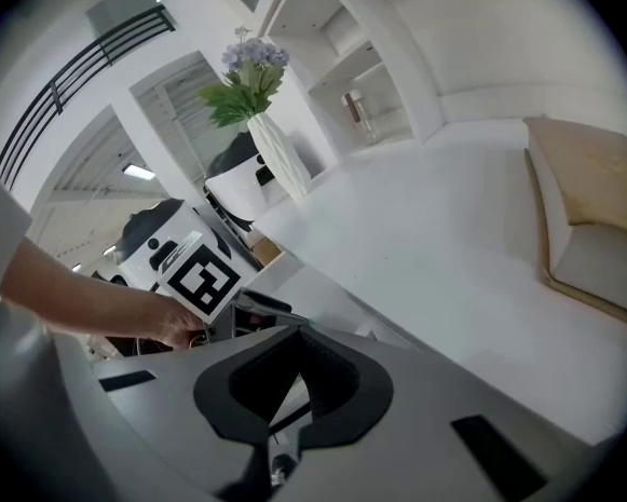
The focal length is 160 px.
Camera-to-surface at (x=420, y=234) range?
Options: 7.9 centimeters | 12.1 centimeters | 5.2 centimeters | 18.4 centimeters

12.1 centimeters

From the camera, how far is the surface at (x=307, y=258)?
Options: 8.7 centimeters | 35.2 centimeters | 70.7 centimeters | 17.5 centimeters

17.5 centimeters

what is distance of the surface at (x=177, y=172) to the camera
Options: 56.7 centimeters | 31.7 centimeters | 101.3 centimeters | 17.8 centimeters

101.3 centimeters

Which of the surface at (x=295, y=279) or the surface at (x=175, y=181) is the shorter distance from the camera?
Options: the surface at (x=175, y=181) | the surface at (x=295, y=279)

the surface at (x=295, y=279)

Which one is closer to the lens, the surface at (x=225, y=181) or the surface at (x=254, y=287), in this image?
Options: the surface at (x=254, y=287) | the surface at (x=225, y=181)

the surface at (x=254, y=287)

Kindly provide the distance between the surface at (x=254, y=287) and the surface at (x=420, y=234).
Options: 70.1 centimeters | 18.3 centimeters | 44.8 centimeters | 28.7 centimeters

44.8 centimeters

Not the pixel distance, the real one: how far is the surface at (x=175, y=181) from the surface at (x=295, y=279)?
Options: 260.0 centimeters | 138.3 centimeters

138.3 centimeters

